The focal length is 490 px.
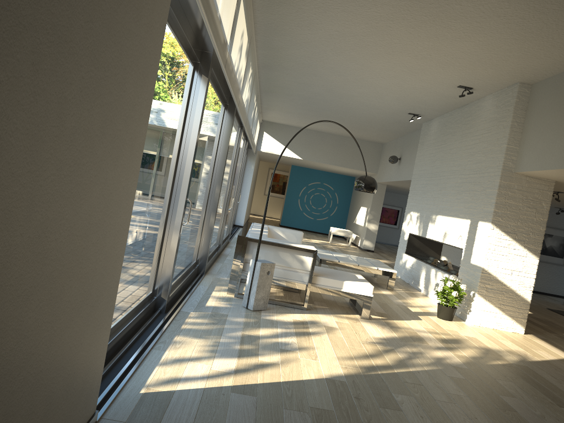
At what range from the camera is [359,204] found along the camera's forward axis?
607 inches

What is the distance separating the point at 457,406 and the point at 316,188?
1403 centimetres

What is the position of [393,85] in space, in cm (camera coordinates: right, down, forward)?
(166, -178, 728)

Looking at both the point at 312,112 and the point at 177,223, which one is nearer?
the point at 177,223

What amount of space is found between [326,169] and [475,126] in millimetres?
9251

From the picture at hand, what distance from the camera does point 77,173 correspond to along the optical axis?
57.7 inches

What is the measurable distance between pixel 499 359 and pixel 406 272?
432 centimetres

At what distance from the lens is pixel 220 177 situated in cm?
596

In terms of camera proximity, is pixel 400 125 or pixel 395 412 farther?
pixel 400 125

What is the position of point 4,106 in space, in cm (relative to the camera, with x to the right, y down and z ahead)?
(-58, -21, 102)

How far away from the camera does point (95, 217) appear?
5.57 ft

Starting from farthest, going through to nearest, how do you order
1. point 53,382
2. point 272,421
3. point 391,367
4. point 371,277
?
1. point 371,277
2. point 391,367
3. point 272,421
4. point 53,382

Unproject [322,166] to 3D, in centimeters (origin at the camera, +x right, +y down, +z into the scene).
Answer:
(124, -119, 1500)

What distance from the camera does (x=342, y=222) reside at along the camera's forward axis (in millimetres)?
17202

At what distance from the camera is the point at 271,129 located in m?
13.6

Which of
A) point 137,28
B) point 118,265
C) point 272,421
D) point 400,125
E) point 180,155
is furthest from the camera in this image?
point 400,125

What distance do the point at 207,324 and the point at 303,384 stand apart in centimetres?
118

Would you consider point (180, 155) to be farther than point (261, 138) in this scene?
No

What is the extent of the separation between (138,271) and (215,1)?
1895 millimetres

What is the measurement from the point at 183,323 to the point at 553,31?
13.5 ft

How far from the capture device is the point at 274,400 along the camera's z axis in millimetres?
2786

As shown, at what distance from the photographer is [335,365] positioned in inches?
141

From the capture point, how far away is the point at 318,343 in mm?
4049
